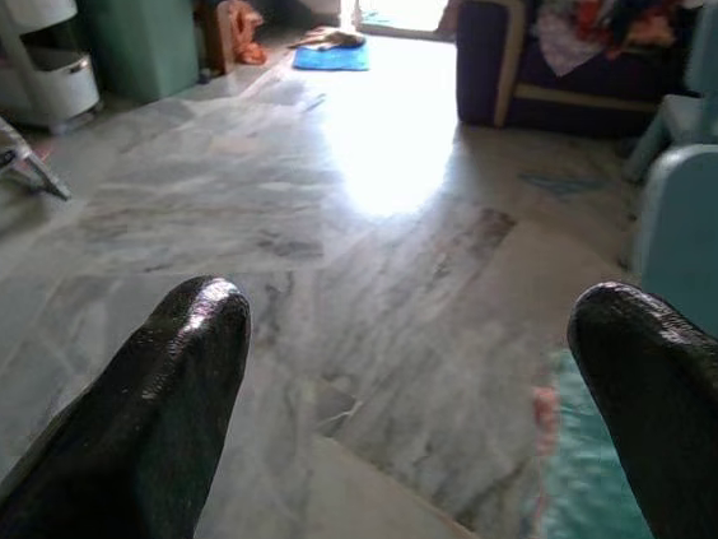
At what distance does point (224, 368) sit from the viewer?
0.295 ft

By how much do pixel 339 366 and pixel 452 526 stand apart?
379 mm

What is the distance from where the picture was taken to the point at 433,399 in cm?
101.9

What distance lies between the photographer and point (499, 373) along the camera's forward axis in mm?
1065

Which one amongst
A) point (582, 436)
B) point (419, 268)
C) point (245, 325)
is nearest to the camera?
point (245, 325)

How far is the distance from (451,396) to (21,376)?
2.798 ft

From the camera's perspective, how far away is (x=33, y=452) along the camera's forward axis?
0.061m

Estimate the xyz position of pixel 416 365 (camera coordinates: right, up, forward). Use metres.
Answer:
(0.121, -0.200, 1.084)

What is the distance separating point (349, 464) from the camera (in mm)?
917

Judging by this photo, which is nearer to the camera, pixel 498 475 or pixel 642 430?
pixel 642 430

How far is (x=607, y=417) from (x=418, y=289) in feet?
3.845

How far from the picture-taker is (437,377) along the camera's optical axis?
1.057 m

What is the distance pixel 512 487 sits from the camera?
88.3cm

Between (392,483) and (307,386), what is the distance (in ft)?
0.846

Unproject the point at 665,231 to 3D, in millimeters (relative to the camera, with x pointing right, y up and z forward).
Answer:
(301, 37, 499)

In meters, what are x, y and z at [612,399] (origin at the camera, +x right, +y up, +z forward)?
(0.044, -0.023, 0.089)

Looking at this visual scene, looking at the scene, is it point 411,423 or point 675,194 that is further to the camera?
point 411,423

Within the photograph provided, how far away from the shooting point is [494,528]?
2.741 ft

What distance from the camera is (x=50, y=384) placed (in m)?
1.045

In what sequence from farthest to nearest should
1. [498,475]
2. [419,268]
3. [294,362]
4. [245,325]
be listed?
[419,268] > [294,362] > [498,475] > [245,325]

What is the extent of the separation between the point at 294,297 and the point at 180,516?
1173 mm

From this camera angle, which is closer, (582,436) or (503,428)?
(582,436)

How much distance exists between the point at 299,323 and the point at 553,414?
2.335 feet
